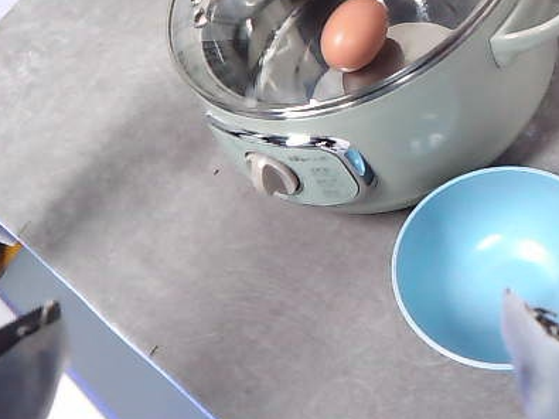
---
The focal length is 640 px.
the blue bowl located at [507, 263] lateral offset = Right 13.4 cm
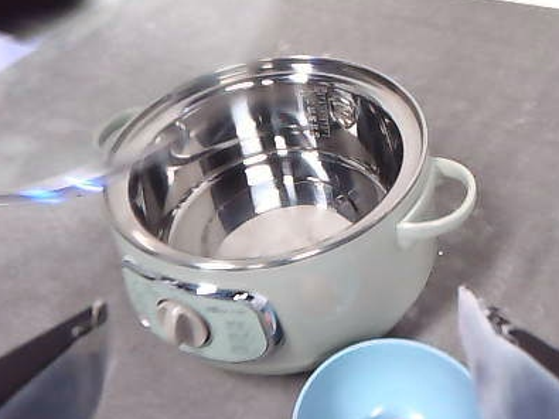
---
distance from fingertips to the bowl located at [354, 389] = 30.7 cm
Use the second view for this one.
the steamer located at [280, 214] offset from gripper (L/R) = Left 0.8 cm
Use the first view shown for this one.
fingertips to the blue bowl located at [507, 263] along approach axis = 23.7 cm
